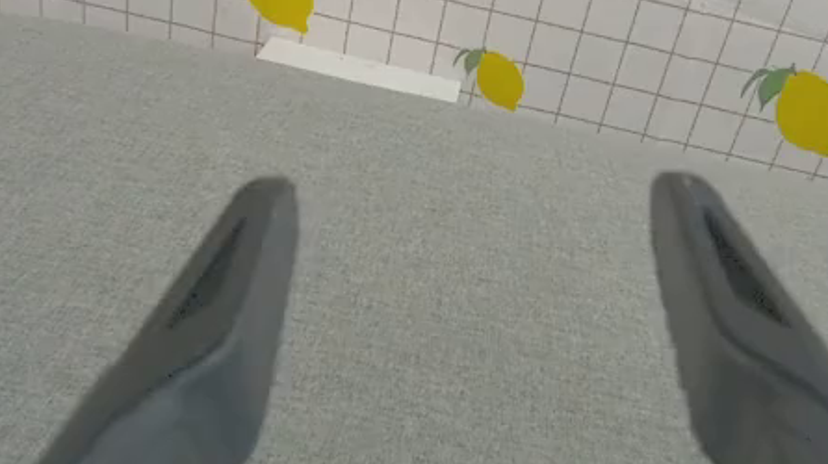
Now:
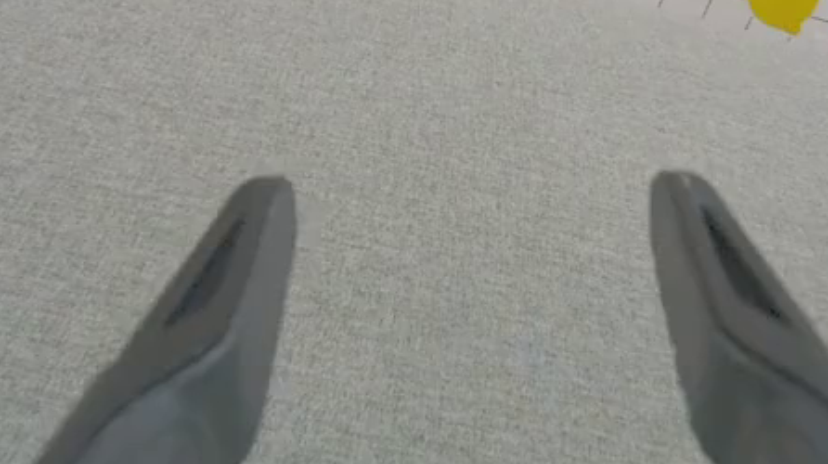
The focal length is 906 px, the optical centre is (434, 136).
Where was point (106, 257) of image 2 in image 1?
hidden
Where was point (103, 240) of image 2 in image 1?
hidden
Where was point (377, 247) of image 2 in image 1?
[433, 415]
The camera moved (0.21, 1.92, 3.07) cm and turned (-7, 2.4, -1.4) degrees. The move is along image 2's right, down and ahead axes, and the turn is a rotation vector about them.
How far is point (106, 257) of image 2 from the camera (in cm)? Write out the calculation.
Match in image 1: hidden, so can't triangulate
Depth ≈ 22.5 cm
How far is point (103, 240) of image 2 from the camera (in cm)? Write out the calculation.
Match in image 1: hidden, so can't triangulate
Depth ≈ 22.8 cm
